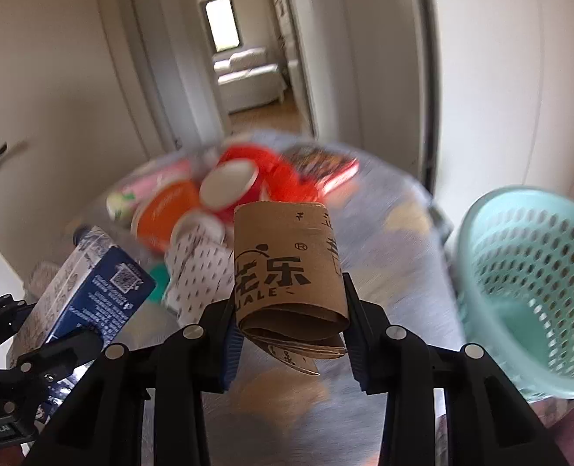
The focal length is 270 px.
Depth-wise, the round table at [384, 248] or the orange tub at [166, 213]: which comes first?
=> In the comparison between the round table at [384, 248] and the orange tub at [166, 213], the closer to the camera is the round table.
